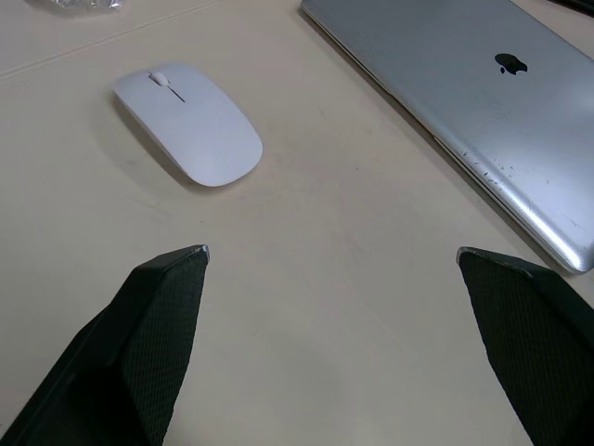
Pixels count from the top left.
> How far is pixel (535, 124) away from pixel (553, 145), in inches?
0.9
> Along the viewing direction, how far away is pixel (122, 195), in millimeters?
208
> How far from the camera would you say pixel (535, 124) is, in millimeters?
283
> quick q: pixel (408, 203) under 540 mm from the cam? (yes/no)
yes
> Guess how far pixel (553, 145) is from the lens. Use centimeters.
27.1
